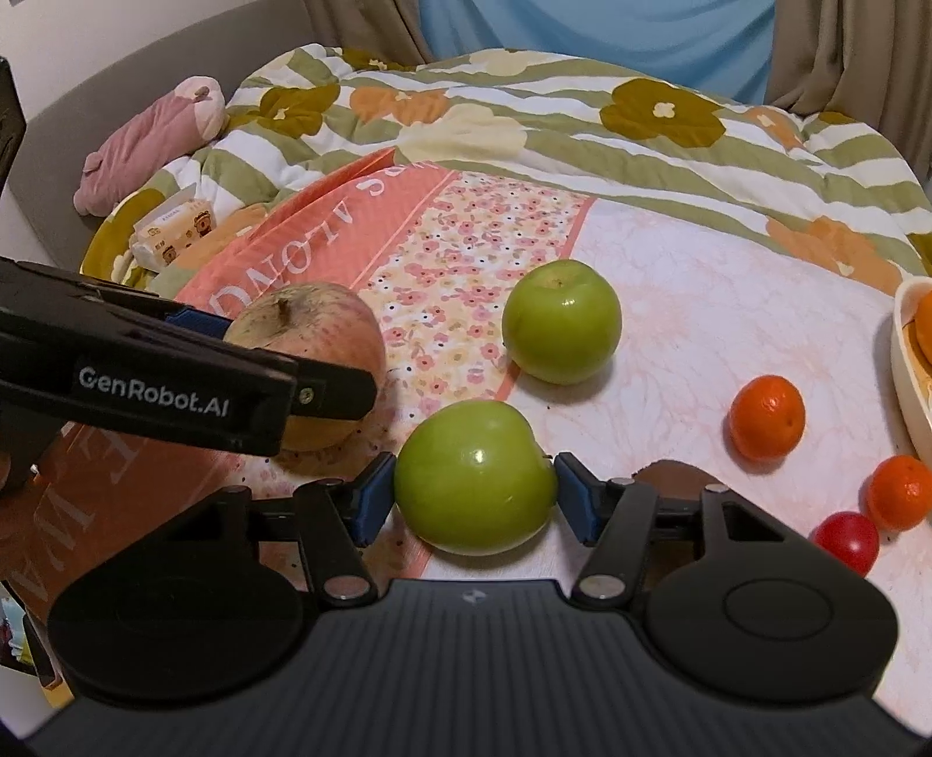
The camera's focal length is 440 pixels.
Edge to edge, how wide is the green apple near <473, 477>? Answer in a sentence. From the image, the width of the green apple near <473, 477> is estimated at 45 millimeters.
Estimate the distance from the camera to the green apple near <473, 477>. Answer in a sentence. The depth of the green apple near <473, 477> is 114 millimeters.
